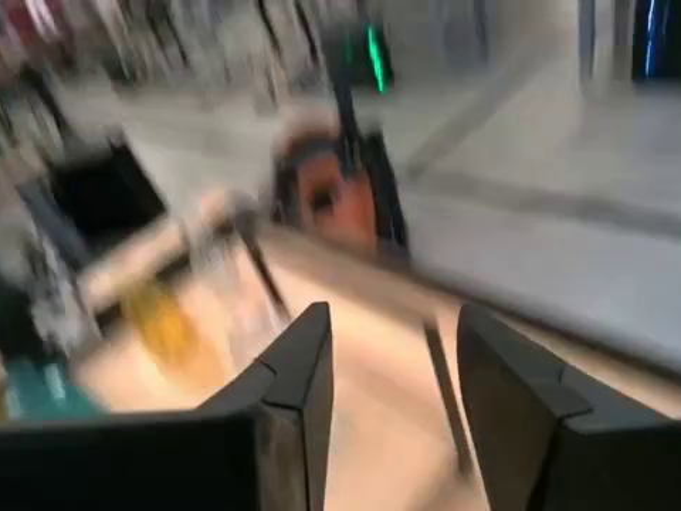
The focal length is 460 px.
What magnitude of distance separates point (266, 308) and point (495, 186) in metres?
1.675

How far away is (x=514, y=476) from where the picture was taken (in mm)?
73

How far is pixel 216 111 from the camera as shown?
349.9 cm

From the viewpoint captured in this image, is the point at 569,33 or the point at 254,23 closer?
the point at 569,33

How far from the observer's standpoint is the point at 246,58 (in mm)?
3373

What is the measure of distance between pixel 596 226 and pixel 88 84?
3730mm

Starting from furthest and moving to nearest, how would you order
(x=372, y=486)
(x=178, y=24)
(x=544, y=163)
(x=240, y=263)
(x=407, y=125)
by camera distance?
(x=178, y=24) > (x=407, y=125) > (x=544, y=163) > (x=240, y=263) > (x=372, y=486)

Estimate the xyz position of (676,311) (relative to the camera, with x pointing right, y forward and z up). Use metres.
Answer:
(0.986, 1.296, -0.165)

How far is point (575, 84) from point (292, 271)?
253.4 centimetres

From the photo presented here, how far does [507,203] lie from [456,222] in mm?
230

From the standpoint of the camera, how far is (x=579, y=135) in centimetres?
211.7

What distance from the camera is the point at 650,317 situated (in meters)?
1.309

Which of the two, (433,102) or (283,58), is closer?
(433,102)

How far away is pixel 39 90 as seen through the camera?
3.208 meters

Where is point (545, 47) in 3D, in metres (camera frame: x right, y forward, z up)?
(1.371, 2.977, 1.389)

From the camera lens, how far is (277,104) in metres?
3.234

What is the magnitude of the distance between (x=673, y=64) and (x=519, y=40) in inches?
43.02

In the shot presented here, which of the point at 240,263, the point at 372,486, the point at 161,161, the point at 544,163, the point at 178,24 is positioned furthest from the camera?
the point at 178,24

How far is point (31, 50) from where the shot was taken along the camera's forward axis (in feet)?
10.453

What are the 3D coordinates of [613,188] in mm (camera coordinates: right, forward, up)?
(1093, 1777, 270)

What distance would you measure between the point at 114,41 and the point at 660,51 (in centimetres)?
364.0

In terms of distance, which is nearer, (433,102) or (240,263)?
(240,263)

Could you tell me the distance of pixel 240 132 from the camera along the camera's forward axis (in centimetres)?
302.8
